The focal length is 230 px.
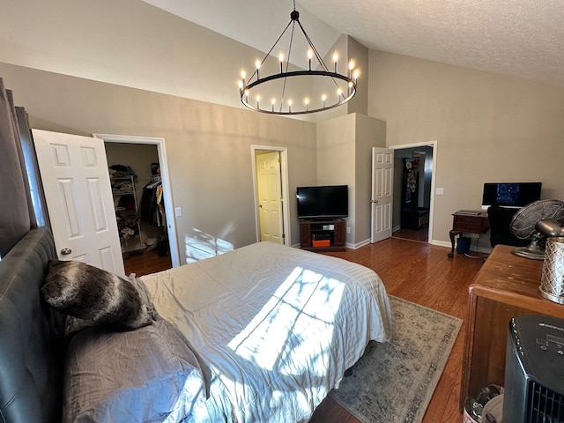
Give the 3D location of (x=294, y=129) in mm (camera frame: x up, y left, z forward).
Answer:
(1544, -242, 4336)

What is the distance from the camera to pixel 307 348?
1183 millimetres

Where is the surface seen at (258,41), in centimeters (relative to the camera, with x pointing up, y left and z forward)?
(284, 39, 383)

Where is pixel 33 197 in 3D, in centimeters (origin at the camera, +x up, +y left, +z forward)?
(10, 189, 175)

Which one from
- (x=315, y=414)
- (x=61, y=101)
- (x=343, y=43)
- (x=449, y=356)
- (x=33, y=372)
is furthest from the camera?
(x=343, y=43)

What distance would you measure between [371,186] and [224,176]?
113 inches

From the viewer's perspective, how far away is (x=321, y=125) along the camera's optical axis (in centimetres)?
462

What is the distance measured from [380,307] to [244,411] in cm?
117

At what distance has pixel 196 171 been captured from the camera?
3.19 metres

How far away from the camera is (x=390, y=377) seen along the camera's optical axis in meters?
1.62

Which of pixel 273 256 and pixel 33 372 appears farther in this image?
pixel 273 256

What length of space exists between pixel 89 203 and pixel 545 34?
4.12 m

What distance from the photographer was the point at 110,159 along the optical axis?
167 inches

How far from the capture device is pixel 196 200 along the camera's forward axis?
10.6 ft

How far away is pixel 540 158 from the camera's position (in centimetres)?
331

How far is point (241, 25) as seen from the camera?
348 centimetres

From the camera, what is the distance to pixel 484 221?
3.50 meters

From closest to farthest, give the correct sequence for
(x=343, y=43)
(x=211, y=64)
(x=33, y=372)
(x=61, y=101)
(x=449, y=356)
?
(x=33, y=372)
(x=449, y=356)
(x=61, y=101)
(x=211, y=64)
(x=343, y=43)

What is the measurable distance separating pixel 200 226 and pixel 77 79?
6.63 ft

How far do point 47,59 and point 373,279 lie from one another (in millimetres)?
3763

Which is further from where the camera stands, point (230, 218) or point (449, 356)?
point (230, 218)

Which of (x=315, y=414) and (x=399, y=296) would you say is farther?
(x=399, y=296)

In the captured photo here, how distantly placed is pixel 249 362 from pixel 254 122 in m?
3.47
